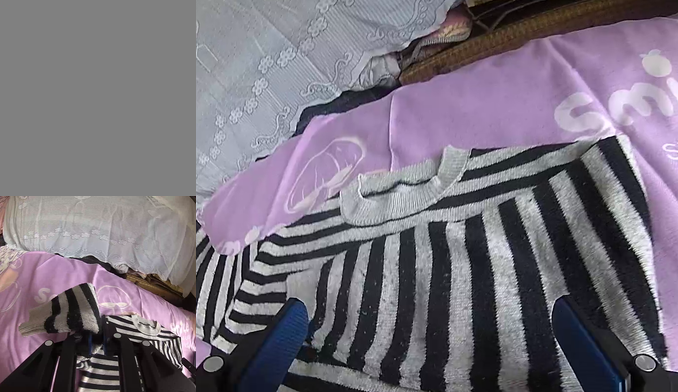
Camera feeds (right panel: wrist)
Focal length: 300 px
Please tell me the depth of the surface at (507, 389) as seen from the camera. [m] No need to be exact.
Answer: 0.12 m
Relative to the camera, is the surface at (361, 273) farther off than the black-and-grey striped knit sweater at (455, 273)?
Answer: yes
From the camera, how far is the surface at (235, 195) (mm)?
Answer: 574 mm
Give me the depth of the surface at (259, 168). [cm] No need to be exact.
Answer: 61 cm
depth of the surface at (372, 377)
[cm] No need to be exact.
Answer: 16 cm
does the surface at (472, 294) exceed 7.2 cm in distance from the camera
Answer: yes
